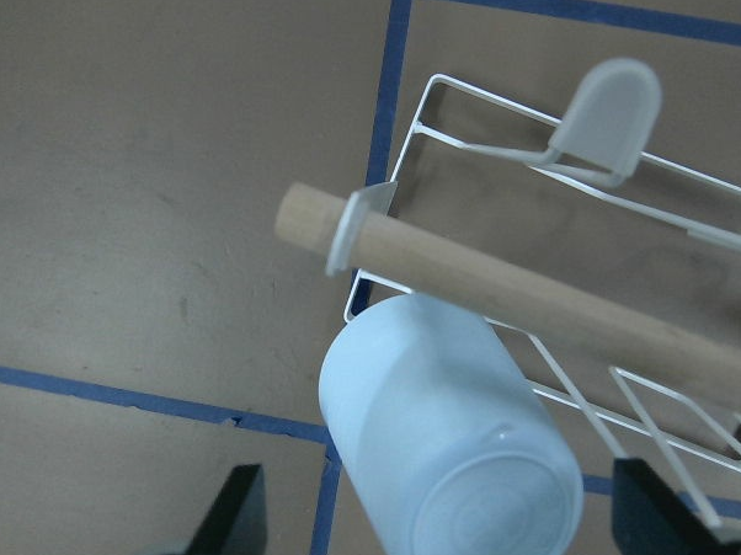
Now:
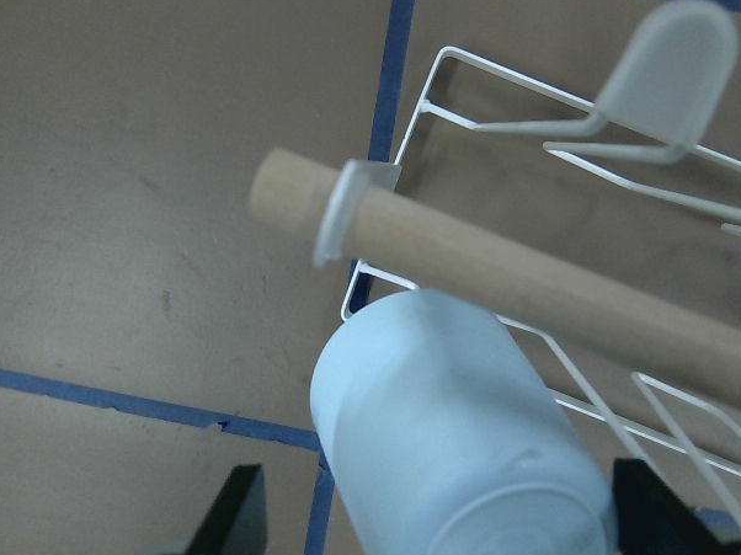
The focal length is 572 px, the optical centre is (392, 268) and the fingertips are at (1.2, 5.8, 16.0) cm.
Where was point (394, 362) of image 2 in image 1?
[392, 357]
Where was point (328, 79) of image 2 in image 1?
[329, 103]
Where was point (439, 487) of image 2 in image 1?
[429, 457]
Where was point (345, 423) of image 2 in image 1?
[349, 411]
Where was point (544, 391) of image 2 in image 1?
[518, 379]
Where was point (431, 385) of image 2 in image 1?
[423, 375]
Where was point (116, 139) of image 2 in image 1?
[137, 160]
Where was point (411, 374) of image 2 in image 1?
[406, 367]
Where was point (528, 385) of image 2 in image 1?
[505, 373]
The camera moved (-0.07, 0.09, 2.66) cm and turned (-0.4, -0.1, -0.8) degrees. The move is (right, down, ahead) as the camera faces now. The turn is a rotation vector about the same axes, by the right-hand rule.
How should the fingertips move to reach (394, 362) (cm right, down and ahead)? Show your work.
Same point in image 1: (392, 357)
Lens distortion: small, but there's too little parallax to triangulate reliably
Estimated depth ≈ 15.9 cm
Right of the camera = (x - centre x) · depth / focal length = (394 - 392) · 15.9 / 572 = 0.1 cm
Down from the camera = (y - centre y) · depth / focal length = (362 - 268) · 15.9 / 572 = 2.6 cm
Offset = (right, down, depth) - fingertips = (0.1, 2.6, 15.9) - (1.2, 5.8, 16.0) = (-1.1, -3.2, -0.1) cm
If I closed now, would that point be between the fingertips? no
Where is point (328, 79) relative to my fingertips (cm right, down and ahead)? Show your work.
Same point in image 1: (329, 103)
Lens distortion: small
With the camera's turn undone = (329, 103) rotated by (0.4, 0.1, 0.8) degrees = (332, 98)
Shift in y = 98 - 79 = 19 px
Pixels from centre = 98 - 268 = -170 px
Depth = (focal length · move down - pixels from centre · move ahead) / shift = (572 · 0.09 - (-170) · 2.66) / 19 = (51.48 - (-452.2)) / 19 = 503.68 / 19 = 26.5 cm
Right of the camera = (x - centre x) · depth / focal length = (328 - 392) · 26.5 / 572 = -3.0 cm
Down from the camera = (y - centre y) · depth / focal length = (79 - 268) · 26.5 / 572 = -8.8 cm
Offset = (right, down, depth) - fingertips = (-3.0, -8.8, 26.5) - (1.2, 5.8, 16.0) = (-4.2, -14.6, 10.5) cm
If I closed now, would that point be between the fingertips? no
